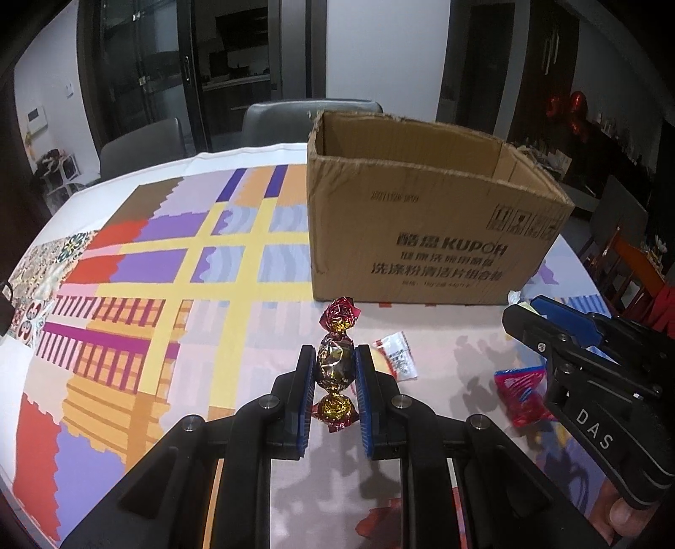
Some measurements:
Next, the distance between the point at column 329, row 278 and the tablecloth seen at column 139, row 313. 23.1 cm
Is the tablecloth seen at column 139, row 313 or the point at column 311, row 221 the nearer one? The point at column 311, row 221
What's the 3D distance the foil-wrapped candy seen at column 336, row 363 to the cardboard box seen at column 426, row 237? 12.8 cm
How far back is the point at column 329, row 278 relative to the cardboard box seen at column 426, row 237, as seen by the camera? 4.2 cm
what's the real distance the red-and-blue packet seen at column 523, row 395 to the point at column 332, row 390 18.2 cm
